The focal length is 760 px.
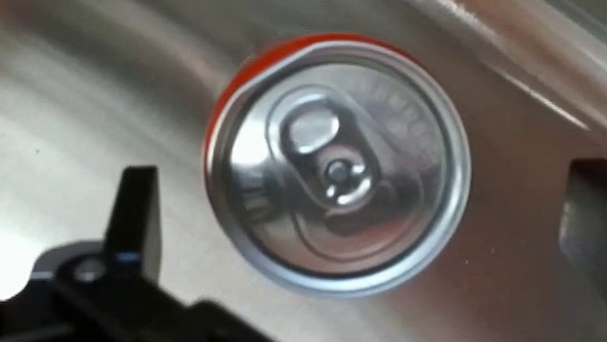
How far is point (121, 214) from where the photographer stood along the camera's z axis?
13.3cm

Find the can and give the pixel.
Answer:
[341,167]

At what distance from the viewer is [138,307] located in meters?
0.10

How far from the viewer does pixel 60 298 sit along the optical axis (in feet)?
0.36

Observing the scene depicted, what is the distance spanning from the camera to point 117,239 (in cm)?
12.6

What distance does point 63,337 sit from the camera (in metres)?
0.11
